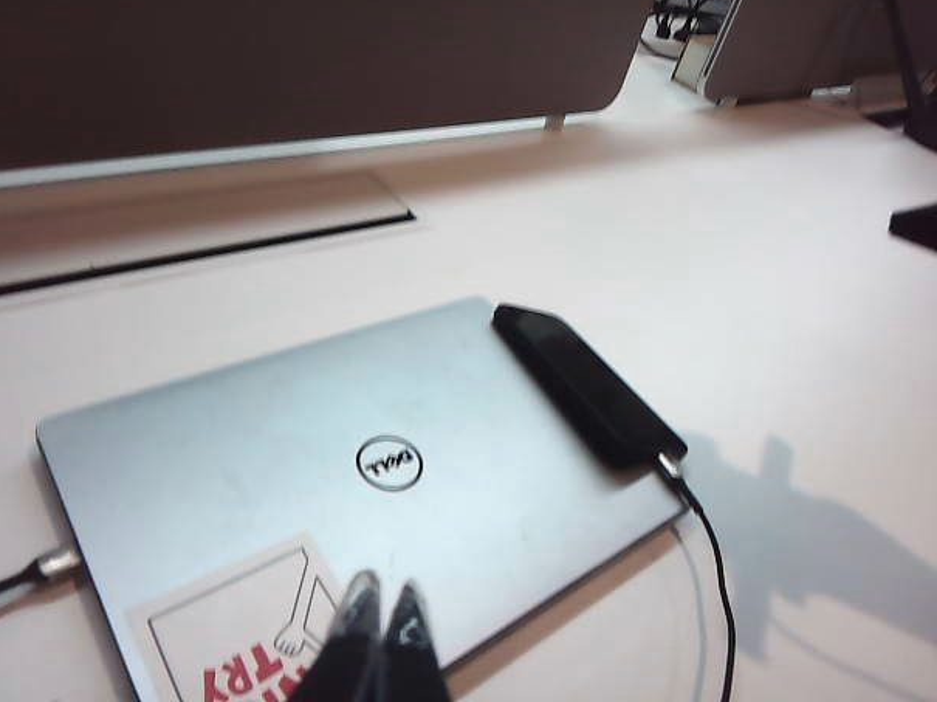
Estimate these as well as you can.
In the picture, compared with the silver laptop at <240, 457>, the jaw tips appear lower.
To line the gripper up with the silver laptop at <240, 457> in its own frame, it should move 4.5 in left and 6.9 in down.
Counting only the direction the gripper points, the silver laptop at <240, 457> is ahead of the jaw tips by 9.7 in.
